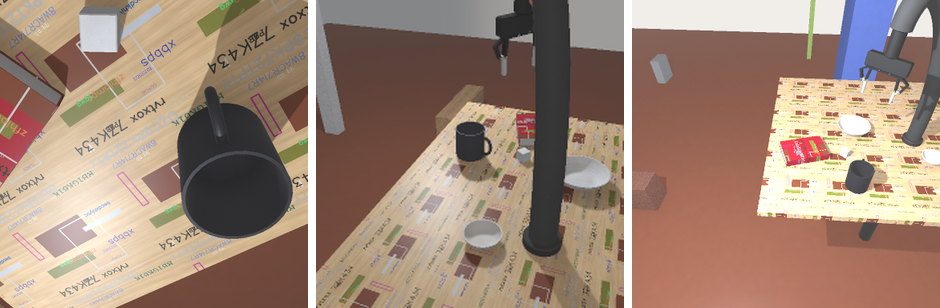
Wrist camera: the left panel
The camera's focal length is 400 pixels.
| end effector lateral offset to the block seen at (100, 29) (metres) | 0.039 to the left |
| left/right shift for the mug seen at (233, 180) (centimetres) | 9.4 to the right |
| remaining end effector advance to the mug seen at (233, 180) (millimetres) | 295 |
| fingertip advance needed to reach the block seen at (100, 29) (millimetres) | 272 |
